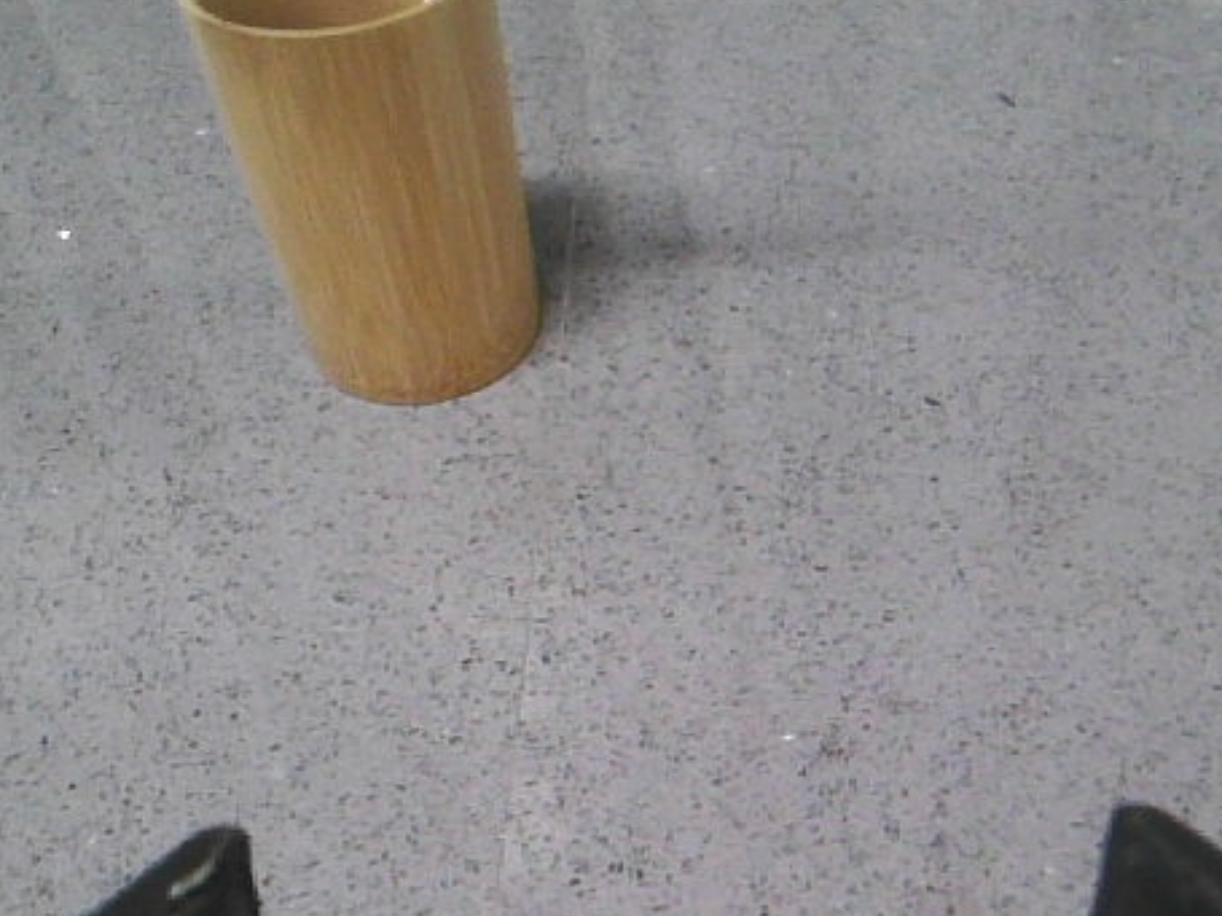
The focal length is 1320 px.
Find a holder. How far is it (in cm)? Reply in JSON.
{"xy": [366, 175], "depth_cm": 36.3}
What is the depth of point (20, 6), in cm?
61.2
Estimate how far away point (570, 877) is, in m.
0.325
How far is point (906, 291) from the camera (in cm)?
46.0
